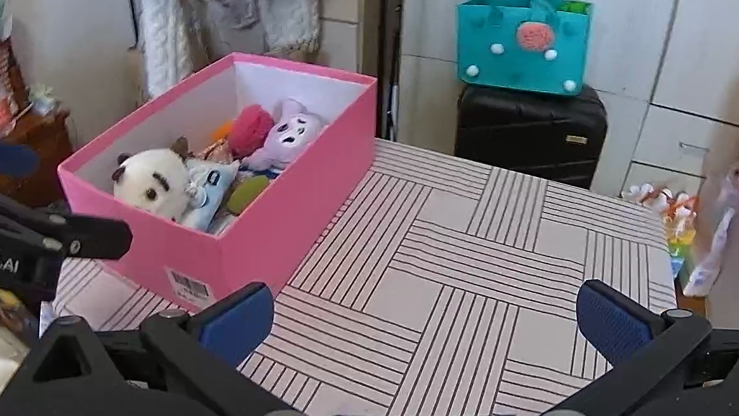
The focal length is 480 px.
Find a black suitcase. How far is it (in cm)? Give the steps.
Position in the image: (553, 138)
Edges: (458, 106), (604, 141)
Size in pixels = √((604 − 458)² + (141 − 106)²) = 150 px
Physical size ≈ 35.0 cm
Distance = focal length × physical size / size in pixels = 480 × 35.0 / 150 = 112.0 cm
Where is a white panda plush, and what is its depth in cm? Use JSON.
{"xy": [151, 181], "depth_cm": 36.4}
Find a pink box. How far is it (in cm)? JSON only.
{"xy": [275, 233], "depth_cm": 35.9}
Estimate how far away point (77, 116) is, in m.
1.284
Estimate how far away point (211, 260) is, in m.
0.298
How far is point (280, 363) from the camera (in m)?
0.334
